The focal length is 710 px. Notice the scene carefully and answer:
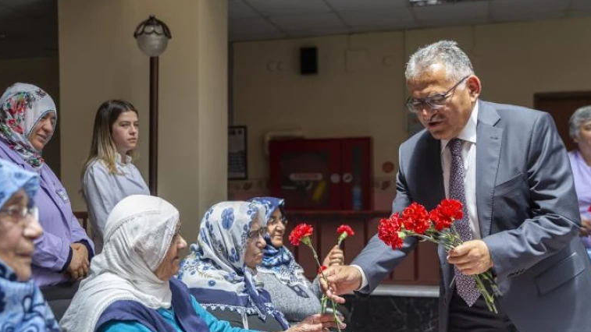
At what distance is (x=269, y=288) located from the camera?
3.30m

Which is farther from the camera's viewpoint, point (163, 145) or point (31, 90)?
point (163, 145)

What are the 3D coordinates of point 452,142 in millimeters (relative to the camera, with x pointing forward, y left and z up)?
(2120, -462, 70)

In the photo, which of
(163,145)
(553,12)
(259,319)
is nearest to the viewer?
(259,319)

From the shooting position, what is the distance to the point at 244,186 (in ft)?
23.2

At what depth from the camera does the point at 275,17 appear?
19.7 feet

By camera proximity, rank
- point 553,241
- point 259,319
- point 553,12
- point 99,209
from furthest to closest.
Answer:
point 553,12 → point 99,209 → point 259,319 → point 553,241

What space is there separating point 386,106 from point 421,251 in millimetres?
1405

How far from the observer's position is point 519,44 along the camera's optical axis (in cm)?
656

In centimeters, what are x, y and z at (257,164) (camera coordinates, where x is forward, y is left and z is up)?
(708, 39, 2)

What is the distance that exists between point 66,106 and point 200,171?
114cm

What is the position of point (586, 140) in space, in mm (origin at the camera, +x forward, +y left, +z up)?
(4105, -1643, 142)

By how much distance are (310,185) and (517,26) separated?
2375mm

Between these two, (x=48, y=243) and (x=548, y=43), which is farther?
(x=548, y=43)

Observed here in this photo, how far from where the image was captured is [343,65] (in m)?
6.87

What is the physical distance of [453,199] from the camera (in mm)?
1988

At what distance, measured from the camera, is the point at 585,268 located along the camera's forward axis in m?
2.07

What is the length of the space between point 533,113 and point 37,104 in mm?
2065

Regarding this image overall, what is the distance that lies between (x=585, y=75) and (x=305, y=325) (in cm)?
501

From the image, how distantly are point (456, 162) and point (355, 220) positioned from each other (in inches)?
176

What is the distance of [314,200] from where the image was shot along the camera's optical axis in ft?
22.4

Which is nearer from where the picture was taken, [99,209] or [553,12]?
[99,209]

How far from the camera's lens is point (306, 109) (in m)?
6.97
